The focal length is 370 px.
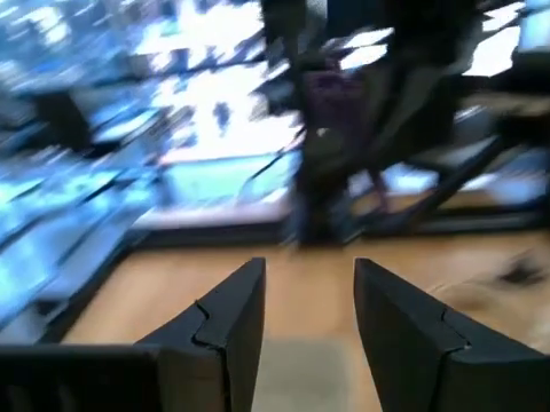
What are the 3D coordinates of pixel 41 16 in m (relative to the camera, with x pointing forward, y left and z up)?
(3.046, 1.932, 1.570)

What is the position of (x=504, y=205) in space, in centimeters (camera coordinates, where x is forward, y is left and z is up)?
(64.1, -39.9, 0.1)

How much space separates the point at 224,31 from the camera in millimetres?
3051

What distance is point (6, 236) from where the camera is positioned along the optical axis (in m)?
2.781

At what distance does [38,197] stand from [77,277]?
1462 millimetres

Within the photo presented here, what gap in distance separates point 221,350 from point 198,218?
2.341 ft

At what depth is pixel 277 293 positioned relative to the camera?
1.785 ft

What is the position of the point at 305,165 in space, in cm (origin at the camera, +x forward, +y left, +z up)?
(57.2, -4.6, 6.2)

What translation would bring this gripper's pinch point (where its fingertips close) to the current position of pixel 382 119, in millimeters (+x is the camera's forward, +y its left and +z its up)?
(150, -65, 80)

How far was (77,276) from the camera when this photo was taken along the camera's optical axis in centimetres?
222.9

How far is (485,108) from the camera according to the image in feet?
0.815

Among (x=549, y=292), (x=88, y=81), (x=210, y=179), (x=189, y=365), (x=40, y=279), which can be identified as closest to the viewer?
(x=189, y=365)

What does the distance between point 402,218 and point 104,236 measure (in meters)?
2.485

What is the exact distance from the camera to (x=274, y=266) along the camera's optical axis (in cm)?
60.6

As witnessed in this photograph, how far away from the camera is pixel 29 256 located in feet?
8.215

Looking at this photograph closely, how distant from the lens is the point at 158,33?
10.131ft

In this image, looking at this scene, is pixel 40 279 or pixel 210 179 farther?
pixel 210 179

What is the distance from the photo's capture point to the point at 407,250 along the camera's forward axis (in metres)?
0.597

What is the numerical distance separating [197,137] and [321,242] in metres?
2.961

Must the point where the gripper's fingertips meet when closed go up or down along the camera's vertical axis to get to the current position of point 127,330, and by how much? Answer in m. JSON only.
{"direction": "down", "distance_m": 0.154}

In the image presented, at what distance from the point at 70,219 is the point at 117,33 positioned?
1.593m

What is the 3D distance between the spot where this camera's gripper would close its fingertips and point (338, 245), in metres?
0.530

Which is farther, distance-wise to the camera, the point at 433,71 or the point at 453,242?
the point at 453,242

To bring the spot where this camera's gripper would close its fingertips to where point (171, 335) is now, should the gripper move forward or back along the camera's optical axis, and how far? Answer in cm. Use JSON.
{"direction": "back", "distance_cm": 4.8}

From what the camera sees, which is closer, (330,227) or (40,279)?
(330,227)

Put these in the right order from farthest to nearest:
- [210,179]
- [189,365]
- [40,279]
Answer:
[210,179]
[40,279]
[189,365]

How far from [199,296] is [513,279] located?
442 mm
